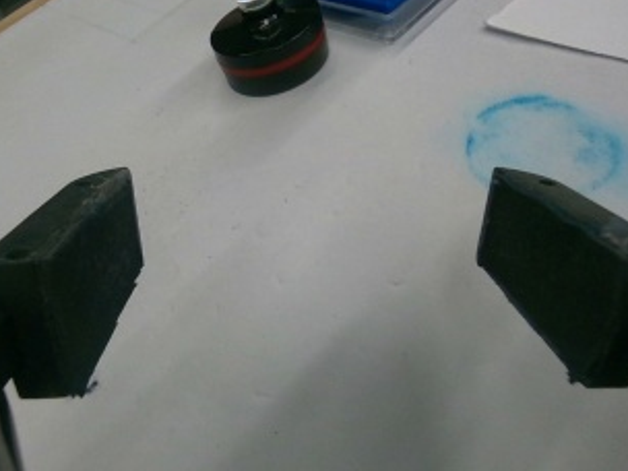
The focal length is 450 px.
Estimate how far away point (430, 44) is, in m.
0.197
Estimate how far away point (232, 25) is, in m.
0.206
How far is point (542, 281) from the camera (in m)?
0.086
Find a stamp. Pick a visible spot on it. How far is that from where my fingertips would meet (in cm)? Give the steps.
Where the fingertips would meet: pixel (307, 204), depth ≈ 10.8 cm
Stamp: pixel (269, 44), depth ≈ 19.1 cm
Forward = object depth - fingertip depth = 19.1 - 10.8 = 8.3 cm
Right of the fingertips ≈ -1.2 cm
Down from the fingertips ≈ -7.2 cm
Total distance = √(forward² + right² + down²) = √(8.3² + (-1.2)² + (-7.2)²) = 11.1 cm
